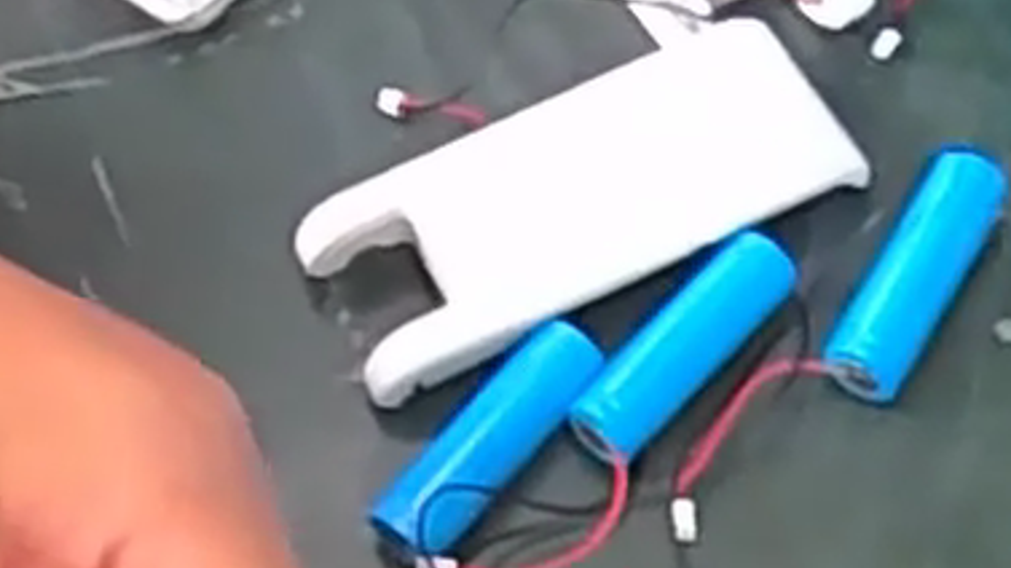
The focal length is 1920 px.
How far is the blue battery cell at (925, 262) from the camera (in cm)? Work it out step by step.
Opposite edges: (986, 155), (847, 395)
Real span: about 5.1 cm
Apparent span = sqrt((986 - 847)^2 + (395 - 155)^2) = 277 px
Depth = focal length * real span / apparent span = 1920 * 5.1 / 277 = 35.4 cm
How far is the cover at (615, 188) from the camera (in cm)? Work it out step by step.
Opposite edges: (362, 387), (861, 148)
Real span: about 10.5 cm
Apparent span = sqrt((861 - 362)^2 + (387 - 148)^2) = 553 px
Depth = focal length * real span / apparent span = 1920 * 10.5 / 553 = 36.5 cm
